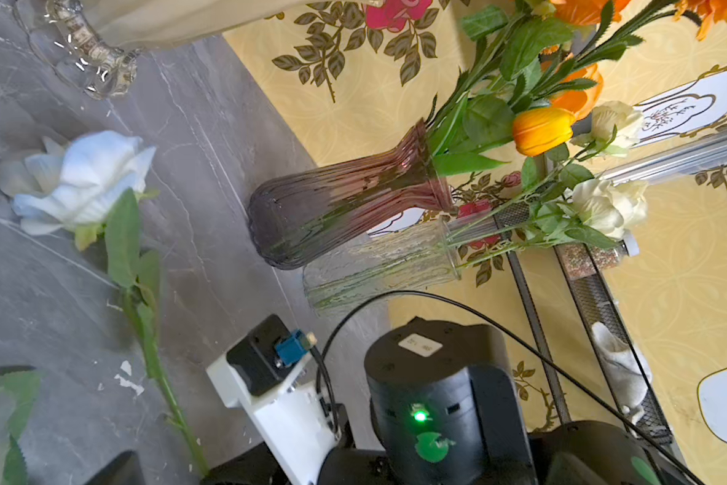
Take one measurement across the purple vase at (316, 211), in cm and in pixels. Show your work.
Physical span ≈ 21.1 cm
Opposite edges: (251, 237), (432, 167)
Apparent span = √((432 − 251)² + (237 − 167)²) = 194 px
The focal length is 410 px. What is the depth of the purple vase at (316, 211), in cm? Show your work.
Depth = focal length × physical span ÷ apparent span = 410 × 21.1 ÷ 194 = 44.6 cm
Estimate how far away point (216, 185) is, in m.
0.433
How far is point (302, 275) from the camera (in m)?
0.556
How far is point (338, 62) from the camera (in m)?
0.627
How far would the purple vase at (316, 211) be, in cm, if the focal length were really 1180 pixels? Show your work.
Depth = focal length × physical span ÷ apparent span = 1180 × 21.1 ÷ 194 = 128.3 cm
